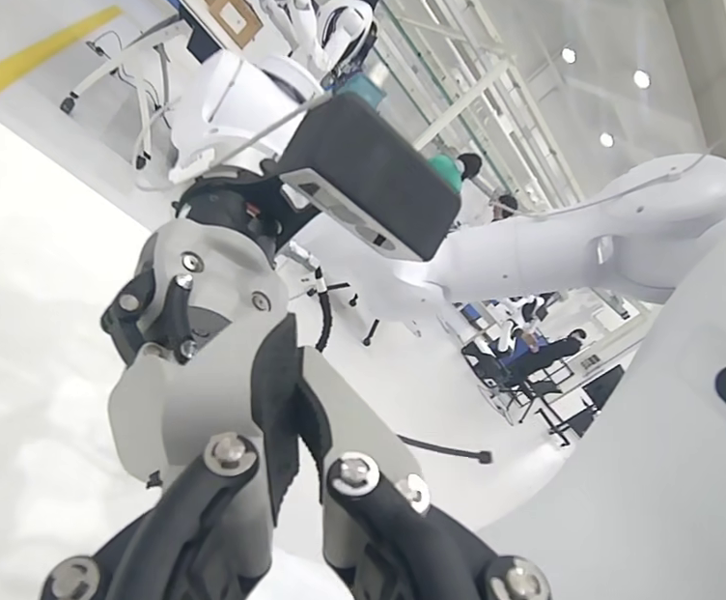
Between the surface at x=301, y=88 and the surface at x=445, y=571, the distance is 0.30 meters.
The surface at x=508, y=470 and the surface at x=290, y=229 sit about 4.02 meters from each other.
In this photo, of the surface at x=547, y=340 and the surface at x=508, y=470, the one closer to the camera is the surface at x=508, y=470.
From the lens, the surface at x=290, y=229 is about 0.26 meters away.
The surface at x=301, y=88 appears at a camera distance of 0.30 meters.
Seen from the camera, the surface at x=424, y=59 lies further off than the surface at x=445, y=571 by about 5.74 meters.
